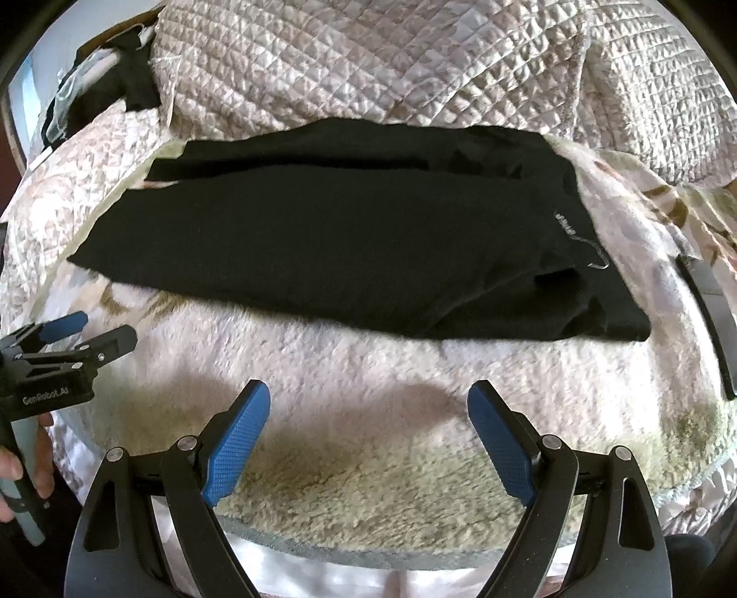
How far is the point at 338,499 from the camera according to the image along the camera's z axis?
9.5 cm

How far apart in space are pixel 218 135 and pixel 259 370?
0.536 meters

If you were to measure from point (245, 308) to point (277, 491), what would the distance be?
0.344 ft

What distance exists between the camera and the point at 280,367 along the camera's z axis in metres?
0.133

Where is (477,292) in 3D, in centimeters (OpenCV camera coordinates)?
(5.5, -0.8, 13.4)

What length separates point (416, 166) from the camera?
0.814 ft

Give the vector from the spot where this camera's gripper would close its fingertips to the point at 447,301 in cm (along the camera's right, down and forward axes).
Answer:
(3.8, -3.9, 0.3)

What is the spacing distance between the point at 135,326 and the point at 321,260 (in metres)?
0.150

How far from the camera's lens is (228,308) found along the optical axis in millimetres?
159

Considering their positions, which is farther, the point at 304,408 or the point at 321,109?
the point at 321,109

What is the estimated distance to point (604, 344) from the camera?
0.393 feet

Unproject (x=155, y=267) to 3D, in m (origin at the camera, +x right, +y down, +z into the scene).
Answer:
(-0.176, -0.034, 0.186)

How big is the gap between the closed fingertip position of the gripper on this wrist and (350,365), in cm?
1.3

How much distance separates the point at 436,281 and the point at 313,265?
71 millimetres

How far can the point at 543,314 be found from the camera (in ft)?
0.387

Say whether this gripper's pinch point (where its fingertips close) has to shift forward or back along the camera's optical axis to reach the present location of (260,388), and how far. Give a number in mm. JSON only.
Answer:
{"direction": "back", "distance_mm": 27}

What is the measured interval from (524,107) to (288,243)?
464mm

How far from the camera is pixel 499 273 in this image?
0.458 feet

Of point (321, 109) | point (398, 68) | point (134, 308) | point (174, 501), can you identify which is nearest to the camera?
point (174, 501)

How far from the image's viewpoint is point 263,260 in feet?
0.561

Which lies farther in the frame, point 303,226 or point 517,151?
point 517,151

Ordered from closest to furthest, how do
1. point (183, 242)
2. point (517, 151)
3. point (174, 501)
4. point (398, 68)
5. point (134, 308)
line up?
point (174, 501)
point (134, 308)
point (183, 242)
point (517, 151)
point (398, 68)

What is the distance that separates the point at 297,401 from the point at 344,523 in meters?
0.059

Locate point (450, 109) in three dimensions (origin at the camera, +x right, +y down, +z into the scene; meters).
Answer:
(0.137, -0.325, 0.365)

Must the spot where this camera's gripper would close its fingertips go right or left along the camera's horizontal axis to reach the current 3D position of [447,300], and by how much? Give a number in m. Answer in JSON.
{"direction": "right", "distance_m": 0.038}

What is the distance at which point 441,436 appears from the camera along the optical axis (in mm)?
108

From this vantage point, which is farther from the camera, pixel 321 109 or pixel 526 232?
pixel 321 109
